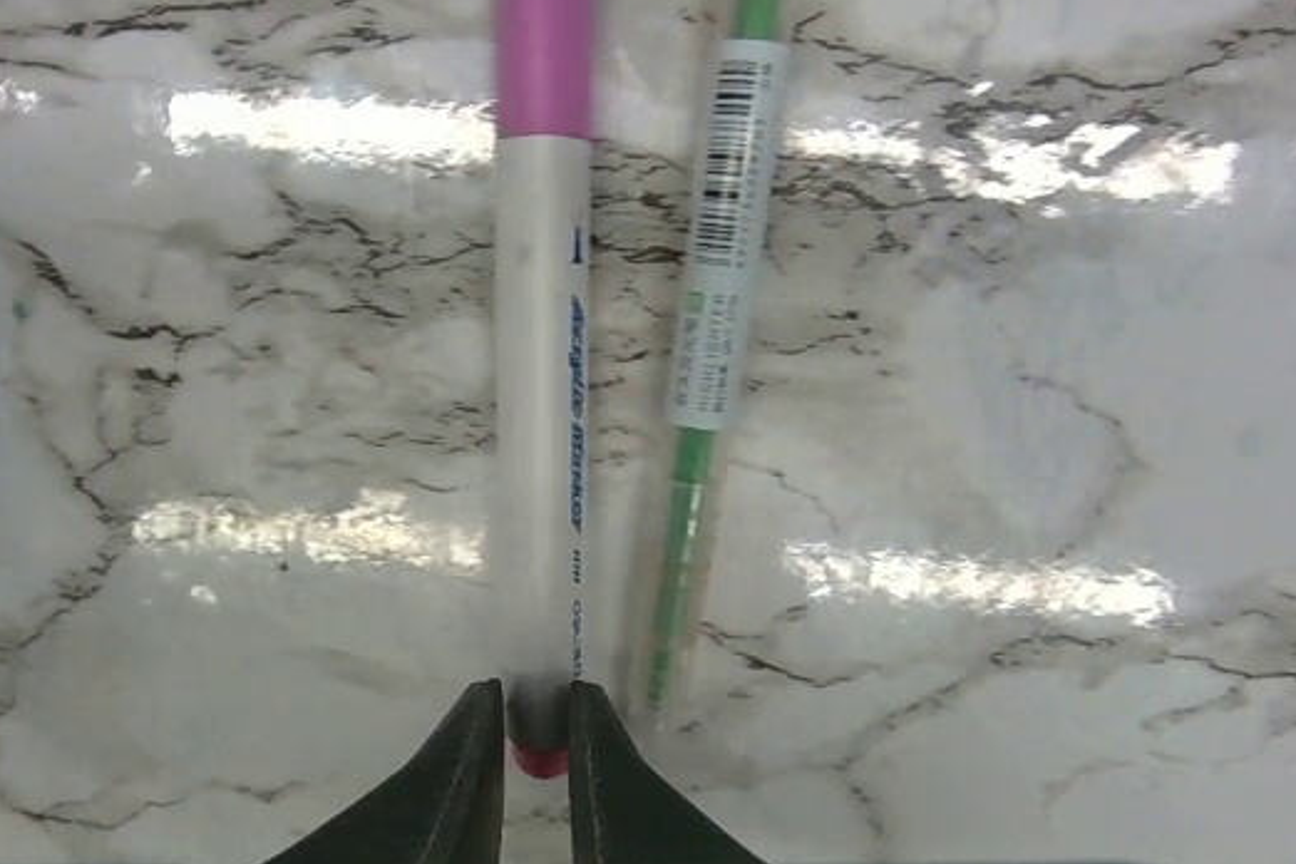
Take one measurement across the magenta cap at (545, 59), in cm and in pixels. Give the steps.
Physical size ≈ 1.2 cm
Edges: (497, 59), (592, 59)
Size in pixels = 592 − 497 = 95 px
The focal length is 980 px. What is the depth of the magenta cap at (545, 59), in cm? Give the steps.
Depth = focal length × physical size ÷ size in pixels = 980 × 1.2 ÷ 95 = 12.4 cm
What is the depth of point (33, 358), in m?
0.147
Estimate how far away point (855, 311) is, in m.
0.137
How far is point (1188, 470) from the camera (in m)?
0.140
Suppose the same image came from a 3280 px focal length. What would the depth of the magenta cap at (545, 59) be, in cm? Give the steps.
Depth = focal length × physical size ÷ size in pixels = 3280 × 1.2 ÷ 95 = 41.4 cm
